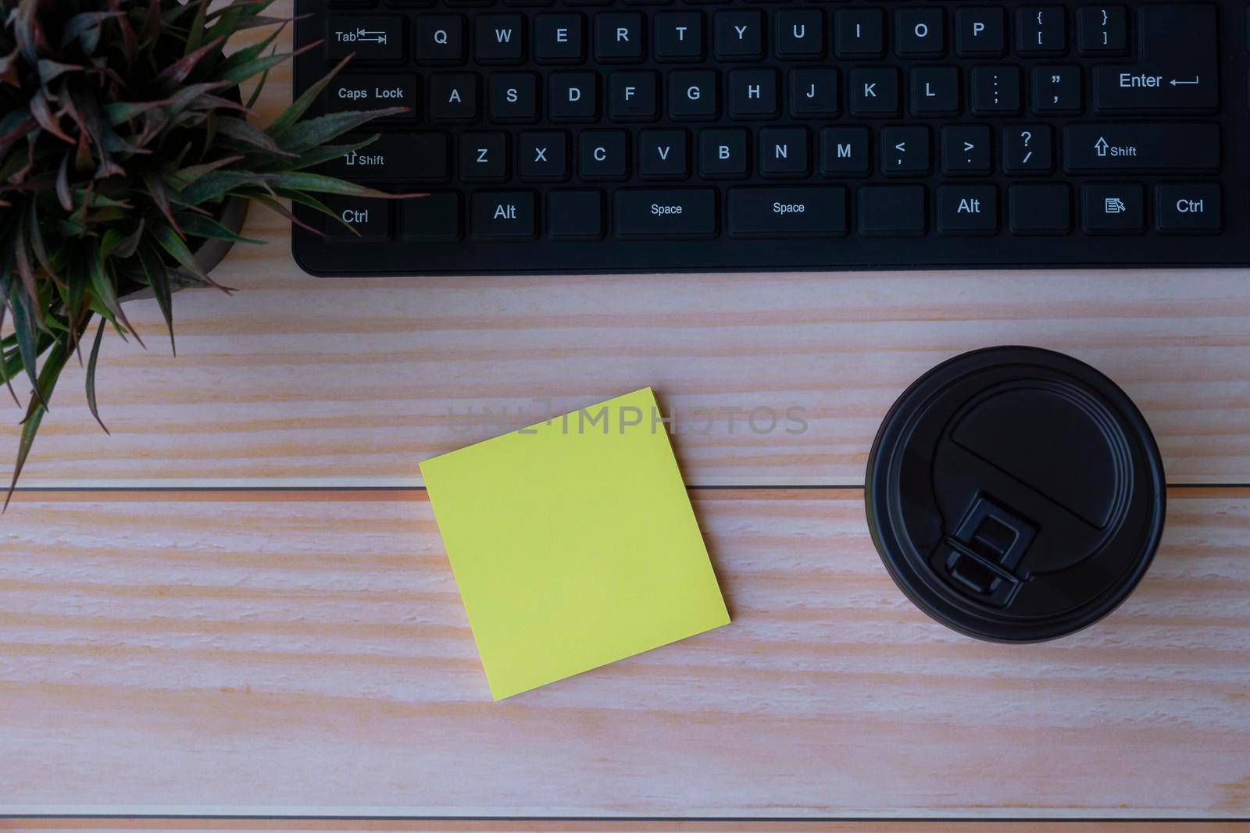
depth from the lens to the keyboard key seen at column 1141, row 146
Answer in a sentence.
The z-distance from the camera to the keyboard key seen at column 1141, row 146 is 37.7 cm.

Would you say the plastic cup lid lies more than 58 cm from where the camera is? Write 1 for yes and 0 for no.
0

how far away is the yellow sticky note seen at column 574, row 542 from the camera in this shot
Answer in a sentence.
In camera coordinates, the yellow sticky note seen at column 574, row 542 has a depth of 38.8 cm.

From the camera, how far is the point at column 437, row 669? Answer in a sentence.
The point at column 437, row 669 lies at roughly 38.9 cm from the camera.

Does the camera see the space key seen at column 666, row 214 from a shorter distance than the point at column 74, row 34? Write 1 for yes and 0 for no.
0

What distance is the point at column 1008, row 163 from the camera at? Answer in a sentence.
From the viewpoint of this photo, the point at column 1008, row 163 is 37.8 cm away.

